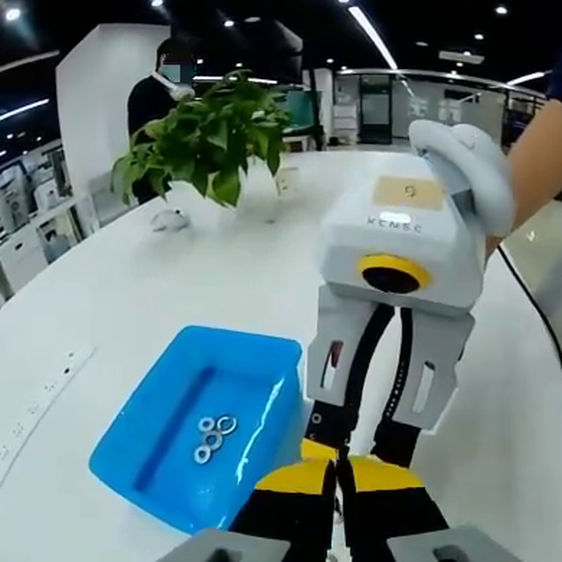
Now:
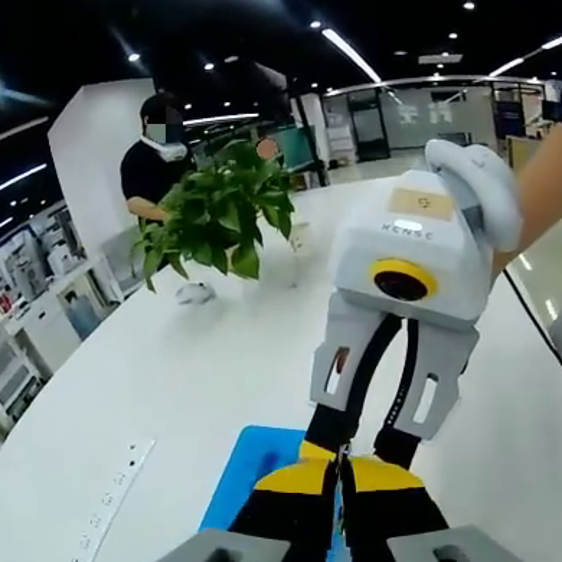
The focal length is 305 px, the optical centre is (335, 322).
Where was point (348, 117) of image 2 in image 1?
[356, 98]
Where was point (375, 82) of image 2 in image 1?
[391, 69]
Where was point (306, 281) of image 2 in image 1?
[284, 219]
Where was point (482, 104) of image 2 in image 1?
[493, 110]
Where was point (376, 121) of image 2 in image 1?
[384, 107]
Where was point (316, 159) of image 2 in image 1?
[317, 123]
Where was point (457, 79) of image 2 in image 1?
[474, 81]
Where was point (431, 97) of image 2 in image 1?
[444, 94]
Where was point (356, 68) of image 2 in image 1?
[375, 51]
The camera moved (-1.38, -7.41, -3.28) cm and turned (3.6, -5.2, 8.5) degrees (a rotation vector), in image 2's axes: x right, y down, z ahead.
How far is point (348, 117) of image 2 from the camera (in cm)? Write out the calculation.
Match in image 1: (356, 98)
Lens distortion: too large to triangulate
Depth ≈ 541.5 cm
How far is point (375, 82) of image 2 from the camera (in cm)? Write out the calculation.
Match in image 1: (391, 69)
Lens distortion: too large to triangulate
Depth ≈ 476.5 cm
